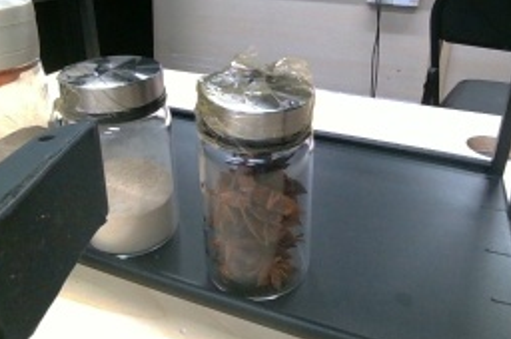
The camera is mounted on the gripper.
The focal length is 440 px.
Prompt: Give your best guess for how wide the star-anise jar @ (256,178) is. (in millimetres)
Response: 63

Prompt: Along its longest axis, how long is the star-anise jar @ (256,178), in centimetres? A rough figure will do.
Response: 14

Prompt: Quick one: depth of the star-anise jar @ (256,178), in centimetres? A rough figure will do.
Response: 22

